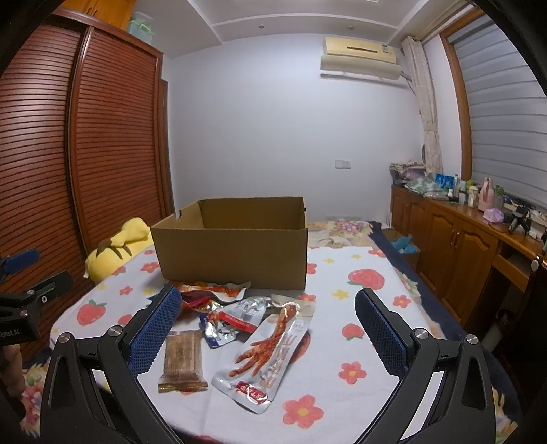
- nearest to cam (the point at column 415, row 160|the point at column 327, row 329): The point at column 327, row 329
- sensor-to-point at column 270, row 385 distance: 0.19 meters
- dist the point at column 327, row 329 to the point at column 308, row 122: 2.10 meters
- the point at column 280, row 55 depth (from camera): 1.71 meters
